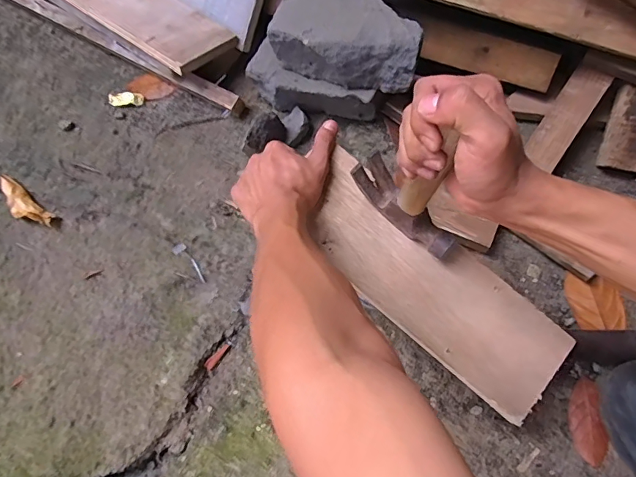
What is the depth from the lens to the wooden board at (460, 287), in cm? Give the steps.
Edge pixels: (324, 197), (548, 384)
Actual size parallel to the image plane ≈ 31.4 cm
Size in pixels = √((548 - 324)² + (384 - 197)²) = 292 px
Focal length ≈ 450 px
Distance = focal length · actual size / size in pixels = 450 · 31.4 / 292 = 48.4 cm
